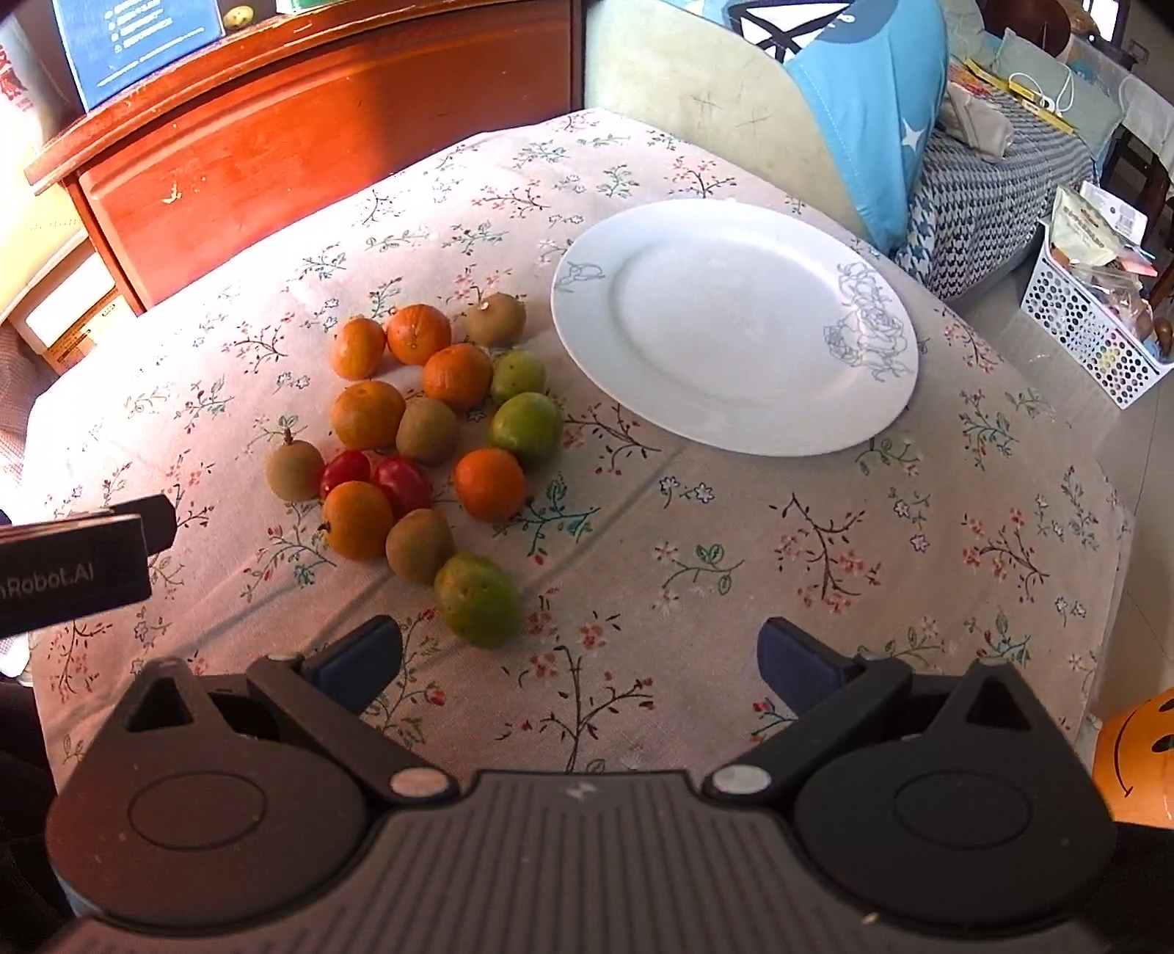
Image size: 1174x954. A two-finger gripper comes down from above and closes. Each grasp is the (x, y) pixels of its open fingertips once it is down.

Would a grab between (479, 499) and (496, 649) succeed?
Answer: No

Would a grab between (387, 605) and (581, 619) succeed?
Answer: Yes

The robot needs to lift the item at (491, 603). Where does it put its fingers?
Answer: [[420, 636], [540, 580]]

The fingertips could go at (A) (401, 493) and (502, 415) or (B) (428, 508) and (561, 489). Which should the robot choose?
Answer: B

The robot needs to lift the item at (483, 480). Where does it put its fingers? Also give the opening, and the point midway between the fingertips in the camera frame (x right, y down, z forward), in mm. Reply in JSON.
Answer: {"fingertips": [[430, 492], [561, 497]], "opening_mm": 54, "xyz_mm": [-34, 1, 221]}

